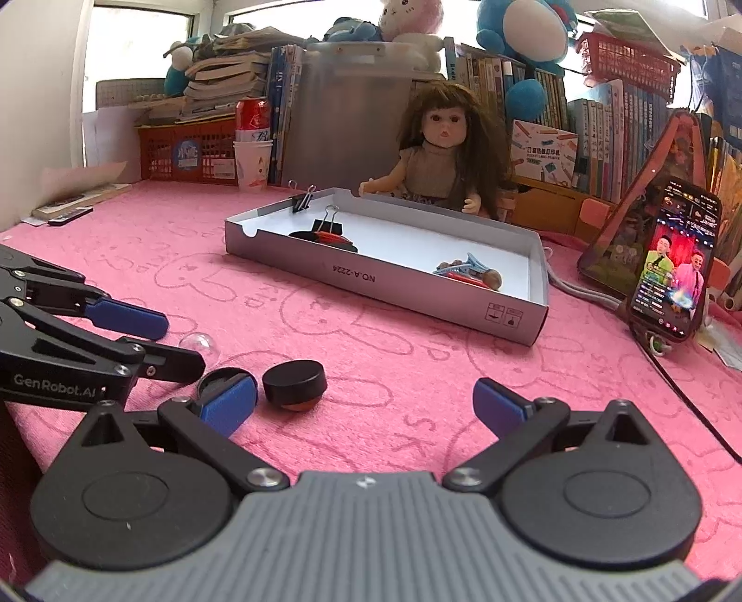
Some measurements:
Suppose the image is cut in two down the middle and only the left piece is saved. Is the box at <542, 153> in the saved piece?
A: no
B: yes
A: no
Suppose a robot drags the box at <542, 153> a little to the left. Relative to the image, is that away from the centre or toward the centre?
A: away from the centre
B: toward the centre
B: toward the centre
